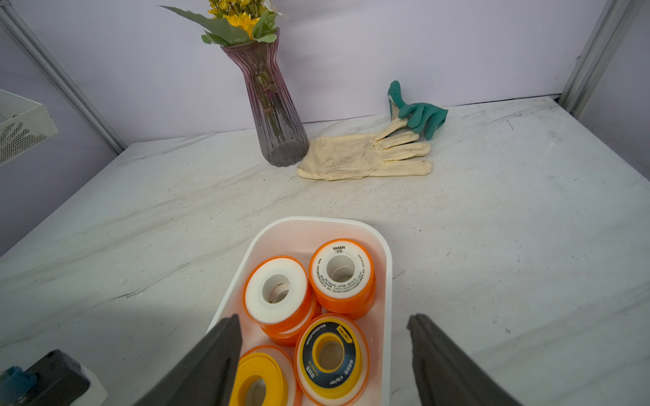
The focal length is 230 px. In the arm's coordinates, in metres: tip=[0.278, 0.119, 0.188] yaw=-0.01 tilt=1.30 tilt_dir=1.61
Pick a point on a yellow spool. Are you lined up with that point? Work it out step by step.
Yellow spool: at (258, 367)
Going straight down, the gripper lands at: (354, 397)
Error right in the image ≈ -0.085 m
Error up in the image ≈ 0.021 m
Image right, in the arm's axes = (cos(yaw), sin(yaw)) = (cos(-0.01), sin(-0.01)) = (1.000, -0.010)
Image up, in the arm's axes = (-sin(yaw), cos(yaw)) = (0.010, 1.000)
Move = error right * image right + error up * image up = -0.085 * (1.000, -0.010) + 0.021 * (0.010, 1.000) = (-0.085, 0.022) m
Goal = tip + move = (0.278, 0.119) + (-0.085, 0.022) = (0.193, 0.141) m
Length of the move = sqrt((-0.085)^2 + 0.022^2) = 0.088 m
Lined up (within 0.02 m)? 0.088 >= 0.02, so no
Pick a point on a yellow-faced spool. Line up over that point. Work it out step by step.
Yellow-faced spool: at (332, 360)
Going straight down, the gripper lands at: (354, 397)
Error right in the image ≈ -0.016 m
Error up in the image ≈ 0.025 m
Image right, in the arm's axes = (cos(yaw), sin(yaw)) = (cos(-0.01), sin(-0.01)) = (1.000, -0.010)
Image up, in the arm's axes = (-sin(yaw), cos(yaw)) = (0.010, 1.000)
Move = error right * image right + error up * image up = -0.016 * (1.000, -0.010) + 0.025 * (0.010, 1.000) = (-0.016, 0.025) m
Goal = tip + move = (0.278, 0.119) + (-0.016, 0.025) = (0.262, 0.144) m
Length of the move = sqrt((-0.016)^2 + 0.025^2) = 0.030 m
Lined up before the move (within 0.02 m)? 0.030 >= 0.02, so no
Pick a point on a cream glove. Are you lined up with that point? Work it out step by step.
Cream glove: at (357, 155)
Going straight down, the gripper lands at: (354, 397)
Error right in the image ≈ 0.041 m
Error up in the image ≈ 0.347 m
Image right, in the arm's axes = (cos(yaw), sin(yaw)) = (cos(-0.01), sin(-0.01)) = (1.000, -0.010)
Image up, in the arm's axes = (-sin(yaw), cos(yaw)) = (0.010, 1.000)
Move = error right * image right + error up * image up = 0.041 * (1.000, -0.010) + 0.347 * (0.010, 1.000) = (0.044, 0.347) m
Goal = tip + move = (0.278, 0.119) + (0.044, 0.347) = (0.322, 0.466) m
Length of the move = sqrt(0.044^2 + 0.347^2) = 0.350 m
Lined up (within 0.02 m)? 0.350 >= 0.02, so no
